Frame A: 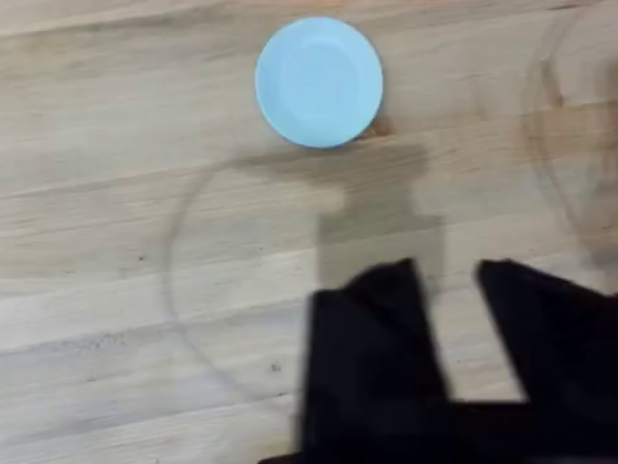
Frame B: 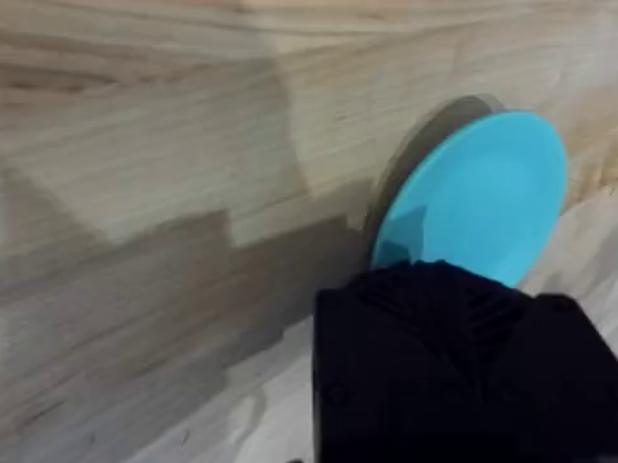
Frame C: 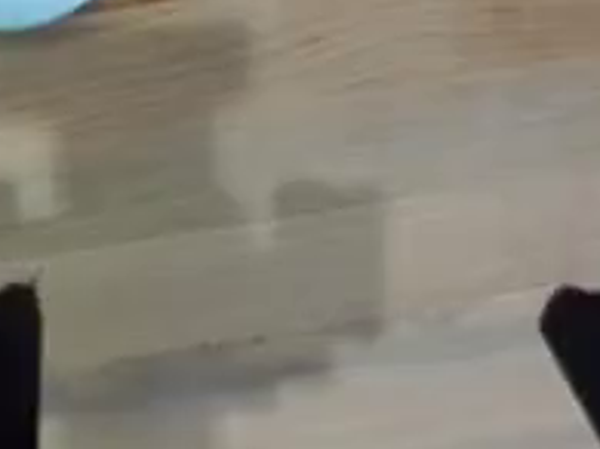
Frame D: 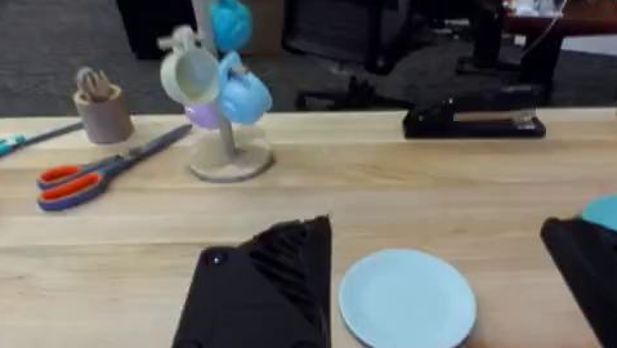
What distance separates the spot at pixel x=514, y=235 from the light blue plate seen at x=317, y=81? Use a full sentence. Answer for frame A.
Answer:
The distance from the spot at pixel x=514, y=235 to the light blue plate seen at x=317, y=81 is 0.235 m.
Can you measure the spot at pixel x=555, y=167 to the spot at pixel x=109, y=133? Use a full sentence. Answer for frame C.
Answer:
Measured point to point, the spot at pixel x=555, y=167 and the spot at pixel x=109, y=133 are 0.182 m apart.
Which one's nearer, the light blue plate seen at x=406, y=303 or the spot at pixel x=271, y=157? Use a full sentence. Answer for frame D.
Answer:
Depth-wise, of the light blue plate seen at x=406, y=303 and the spot at pixel x=271, y=157, the nearer is the light blue plate seen at x=406, y=303.
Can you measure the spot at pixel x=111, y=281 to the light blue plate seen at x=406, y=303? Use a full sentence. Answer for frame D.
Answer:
Between the spot at pixel x=111, y=281 and the light blue plate seen at x=406, y=303, the distance is 0.267 m.
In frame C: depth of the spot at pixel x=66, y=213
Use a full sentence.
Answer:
The camera sees the spot at pixel x=66, y=213 at a depth of 0.435 m.
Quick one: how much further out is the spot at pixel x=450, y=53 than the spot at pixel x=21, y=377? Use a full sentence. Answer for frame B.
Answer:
The camera's distance to the spot at pixel x=450, y=53 is greater than its distance to the spot at pixel x=21, y=377 by 0.064 m.
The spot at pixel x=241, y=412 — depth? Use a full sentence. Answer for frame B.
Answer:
Seen from the camera, the spot at pixel x=241, y=412 lies at a depth of 0.182 m.
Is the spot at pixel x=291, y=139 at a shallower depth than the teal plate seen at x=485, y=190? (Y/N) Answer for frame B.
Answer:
Y
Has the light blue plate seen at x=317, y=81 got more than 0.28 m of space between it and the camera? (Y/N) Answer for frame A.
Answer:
Y
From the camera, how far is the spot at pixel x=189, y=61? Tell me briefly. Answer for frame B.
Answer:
The spot at pixel x=189, y=61 sits 0.116 m from the camera.
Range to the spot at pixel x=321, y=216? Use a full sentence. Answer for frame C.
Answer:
From the lens, the spot at pixel x=321, y=216 is about 0.464 m away.
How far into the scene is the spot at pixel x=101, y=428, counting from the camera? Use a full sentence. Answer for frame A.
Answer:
The spot at pixel x=101, y=428 has a depth from the camera of 0.461 m.
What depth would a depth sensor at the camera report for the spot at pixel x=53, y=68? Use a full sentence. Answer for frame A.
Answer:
The distance between the lens and the spot at pixel x=53, y=68 is 0.434 m.
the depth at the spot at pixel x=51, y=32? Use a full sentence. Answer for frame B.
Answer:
The camera is separated from the spot at pixel x=51, y=32 by 0.095 m.
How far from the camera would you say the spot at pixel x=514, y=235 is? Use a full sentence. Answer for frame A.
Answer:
Measured from the camera, the spot at pixel x=514, y=235 is 0.440 m away.
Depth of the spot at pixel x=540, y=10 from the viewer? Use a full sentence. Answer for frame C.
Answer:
Seen from the camera, the spot at pixel x=540, y=10 lies at a depth of 0.481 m.
